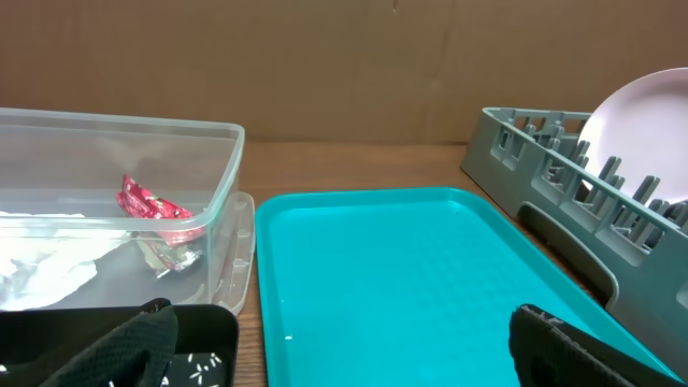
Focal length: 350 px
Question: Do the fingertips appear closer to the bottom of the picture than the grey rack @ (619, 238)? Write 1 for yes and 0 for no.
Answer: 1

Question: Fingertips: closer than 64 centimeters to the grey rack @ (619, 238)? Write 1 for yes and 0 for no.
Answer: 1

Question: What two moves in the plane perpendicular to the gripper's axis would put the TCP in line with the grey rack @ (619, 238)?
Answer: right by 0.27 meters and down by 0.12 meters

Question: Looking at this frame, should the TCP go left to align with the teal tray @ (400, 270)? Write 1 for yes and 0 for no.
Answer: 0

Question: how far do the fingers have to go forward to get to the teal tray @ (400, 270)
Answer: 0.21 meters

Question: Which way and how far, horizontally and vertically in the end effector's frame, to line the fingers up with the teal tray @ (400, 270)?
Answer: right by 0.06 meters and down by 0.15 meters

